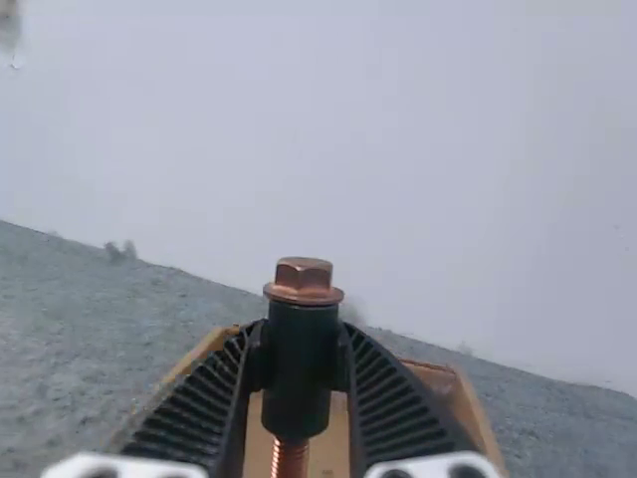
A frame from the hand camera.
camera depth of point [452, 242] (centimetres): 40
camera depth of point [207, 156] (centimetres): 45
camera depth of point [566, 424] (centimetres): 32
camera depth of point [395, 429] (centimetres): 8
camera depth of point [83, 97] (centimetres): 48
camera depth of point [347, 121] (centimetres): 40
